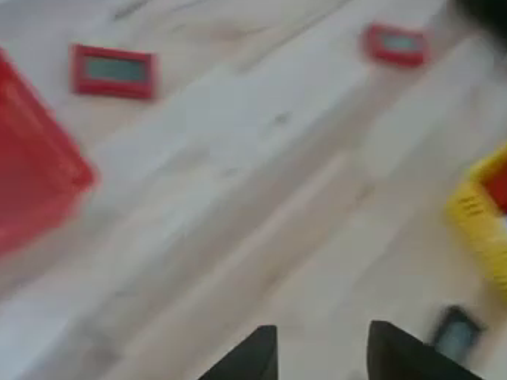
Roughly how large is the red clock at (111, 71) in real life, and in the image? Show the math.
Real size ≈ 6.1 cm
Edges: (72, 68), (155, 76)
Size in the image = √((155 − 72)² + (76 − 68)²) = 83 px
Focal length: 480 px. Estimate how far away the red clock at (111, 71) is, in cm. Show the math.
Depth = focal length × real size ÷ size in the image = 480 × 6.1 ÷ 83 = 35.3 cm
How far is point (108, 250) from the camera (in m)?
0.34
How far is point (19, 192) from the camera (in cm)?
32.8
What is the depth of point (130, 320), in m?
0.33
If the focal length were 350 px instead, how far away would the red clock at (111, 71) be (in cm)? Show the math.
Depth = focal length × real size ÷ size in the image = 350 × 6.1 ÷ 83 = 25.7 cm
